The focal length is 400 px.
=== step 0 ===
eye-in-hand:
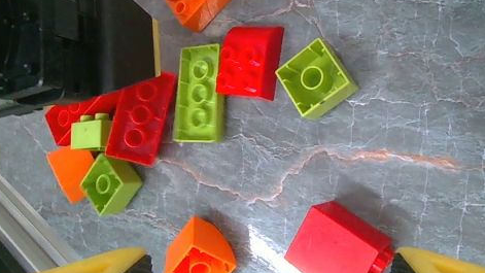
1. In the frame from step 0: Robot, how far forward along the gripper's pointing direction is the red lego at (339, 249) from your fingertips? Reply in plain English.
The fingertips would draw level with the red lego at (339, 249) after a forward move of 0.075 metres.
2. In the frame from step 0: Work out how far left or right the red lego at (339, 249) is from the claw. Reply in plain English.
To line the gripper up with the red lego at (339, 249), it needs to move 0.033 metres right.
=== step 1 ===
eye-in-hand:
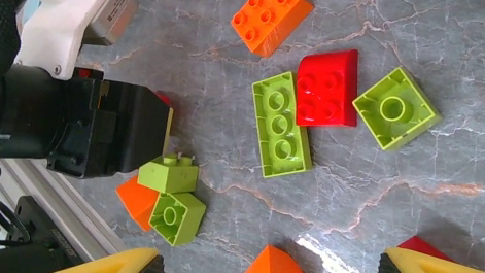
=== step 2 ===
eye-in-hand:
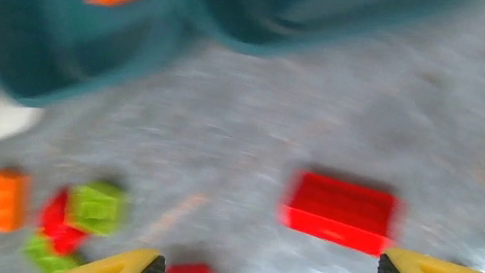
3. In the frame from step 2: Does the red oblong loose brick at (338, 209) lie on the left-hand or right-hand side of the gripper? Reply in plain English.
With respect to the fingers, the red oblong loose brick at (338, 209) is located on the right.
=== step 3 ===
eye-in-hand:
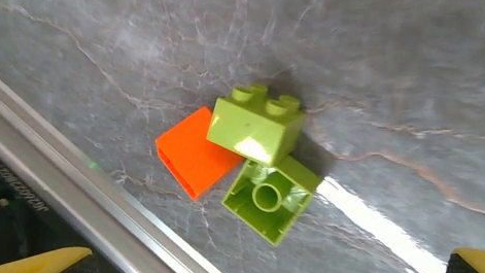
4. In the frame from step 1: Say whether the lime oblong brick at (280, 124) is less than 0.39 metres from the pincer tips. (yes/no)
Yes
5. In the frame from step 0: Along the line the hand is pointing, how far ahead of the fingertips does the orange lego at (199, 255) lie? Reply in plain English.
For the fingertips to be even with the orange lego at (199, 255), the arm must advance 0.110 metres.
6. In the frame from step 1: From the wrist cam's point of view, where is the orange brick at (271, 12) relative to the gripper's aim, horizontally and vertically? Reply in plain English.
The in-plane displacement between the gripper axis and the orange brick at (271, 12) amounts to 0.001 metres right and 0.019 metres up.
